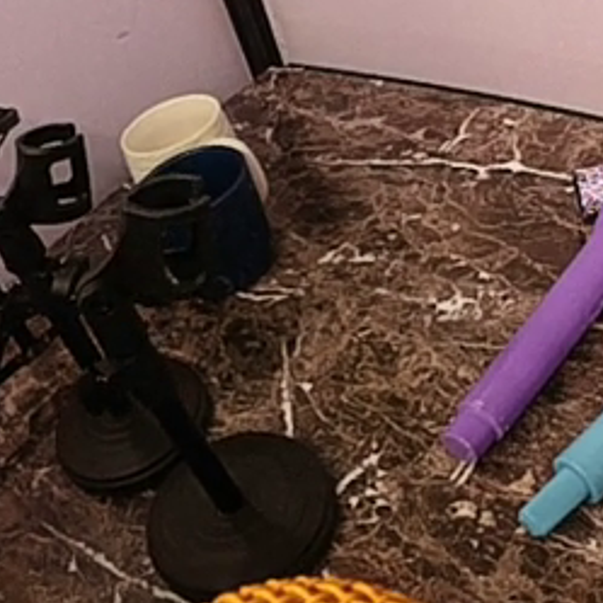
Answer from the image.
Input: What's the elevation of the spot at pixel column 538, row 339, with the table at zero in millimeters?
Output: 31 mm
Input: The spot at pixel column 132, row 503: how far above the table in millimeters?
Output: 0 mm
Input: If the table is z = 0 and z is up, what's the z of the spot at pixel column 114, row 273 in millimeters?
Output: 190 mm
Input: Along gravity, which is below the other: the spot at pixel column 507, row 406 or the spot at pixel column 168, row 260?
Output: The spot at pixel column 507, row 406
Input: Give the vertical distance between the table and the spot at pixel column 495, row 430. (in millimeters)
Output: 19 mm
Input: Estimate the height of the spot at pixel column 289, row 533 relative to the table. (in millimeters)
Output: 16 mm
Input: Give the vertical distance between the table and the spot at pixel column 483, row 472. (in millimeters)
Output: 0 mm
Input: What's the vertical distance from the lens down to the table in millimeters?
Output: 384 mm
